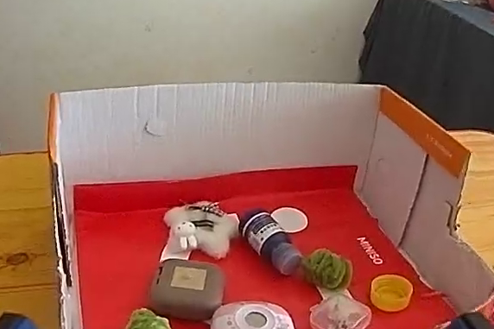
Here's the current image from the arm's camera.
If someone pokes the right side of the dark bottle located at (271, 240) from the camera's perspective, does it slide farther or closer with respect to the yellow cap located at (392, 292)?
farther
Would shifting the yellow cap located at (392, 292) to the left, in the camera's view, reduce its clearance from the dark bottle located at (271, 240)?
yes
